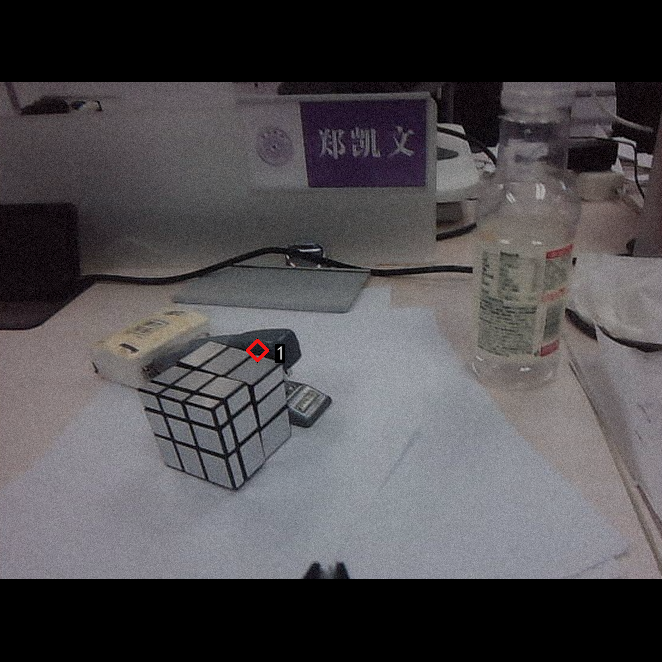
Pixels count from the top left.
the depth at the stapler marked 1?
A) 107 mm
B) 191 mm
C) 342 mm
C)

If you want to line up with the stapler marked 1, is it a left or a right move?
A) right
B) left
B)

